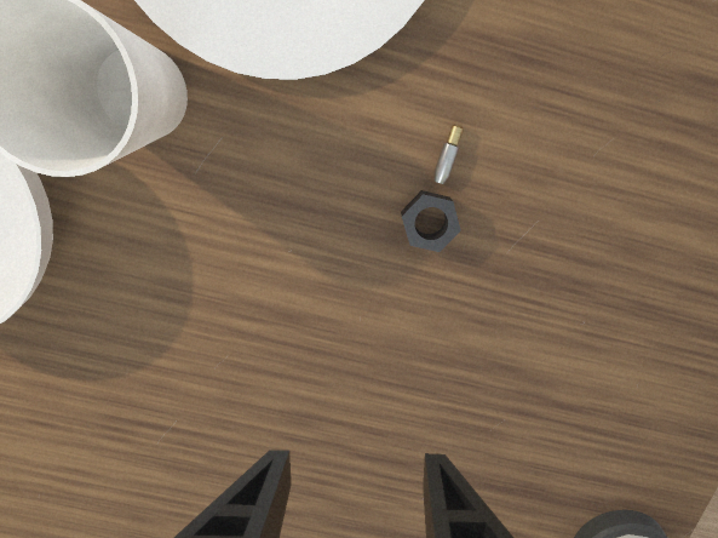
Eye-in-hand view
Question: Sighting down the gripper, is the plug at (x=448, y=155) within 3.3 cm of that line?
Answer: no

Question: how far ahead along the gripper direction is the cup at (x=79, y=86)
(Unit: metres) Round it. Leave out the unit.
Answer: 0.27

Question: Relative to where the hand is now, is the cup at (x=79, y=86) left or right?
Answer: left

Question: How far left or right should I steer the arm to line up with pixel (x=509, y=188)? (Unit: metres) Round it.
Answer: 0.10 to the right

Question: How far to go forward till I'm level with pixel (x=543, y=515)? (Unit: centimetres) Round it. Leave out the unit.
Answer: 29

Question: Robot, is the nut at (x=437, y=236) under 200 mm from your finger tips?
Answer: no

